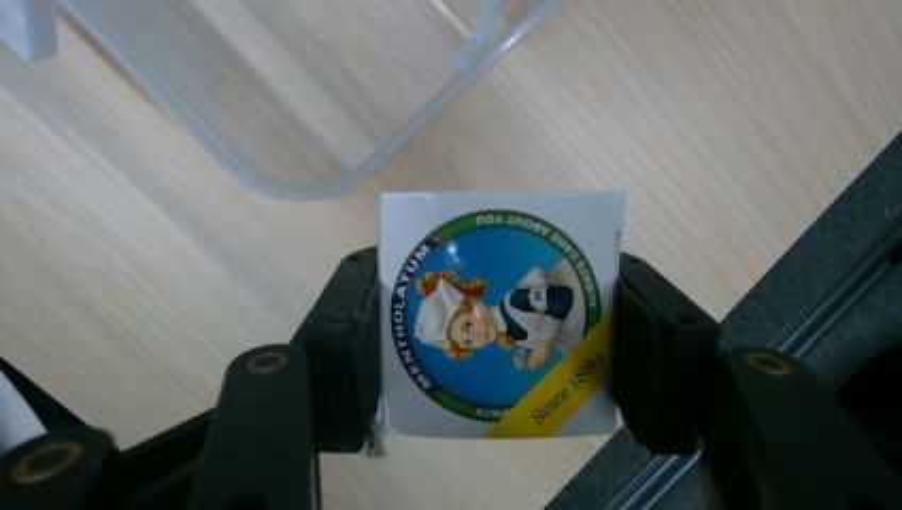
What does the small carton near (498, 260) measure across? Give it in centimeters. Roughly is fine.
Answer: approximately 4 centimeters
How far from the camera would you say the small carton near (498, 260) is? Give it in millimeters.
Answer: approximately 86 millimeters
